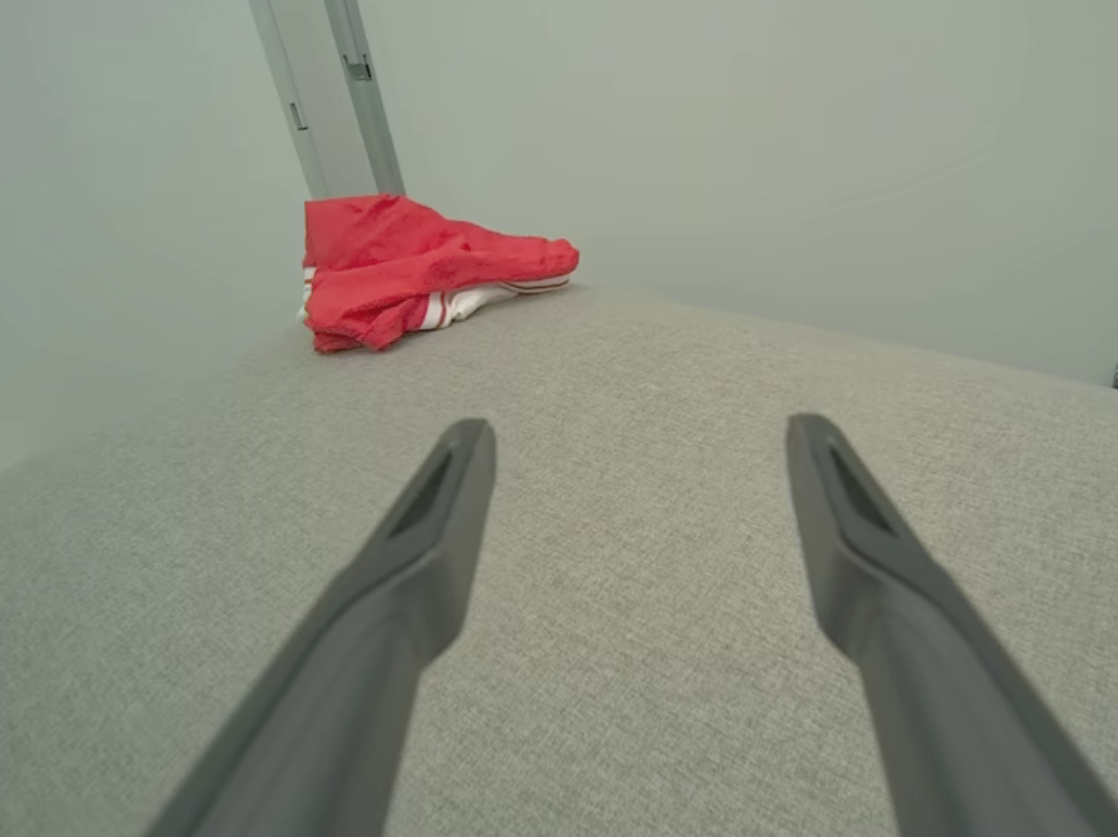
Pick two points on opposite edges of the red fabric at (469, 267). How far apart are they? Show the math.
Physical span: about 19.9 cm
Edges: (314, 275), (576, 262)
Apparent span = sqrt((576 - 314)^2 + (275 - 262)^2) = 262 px
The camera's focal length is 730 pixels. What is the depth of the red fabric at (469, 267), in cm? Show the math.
Distance from the camera = focal length * physical span / apparent span = 730 * 19.9 / 262 = 55.4 cm
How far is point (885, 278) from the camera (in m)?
0.743
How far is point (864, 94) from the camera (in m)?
0.673
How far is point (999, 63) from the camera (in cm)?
59.9
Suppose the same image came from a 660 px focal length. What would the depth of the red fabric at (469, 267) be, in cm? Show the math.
Distance from the camera = focal length * physical span / apparent span = 660 * 19.9 / 262 = 50.1 cm
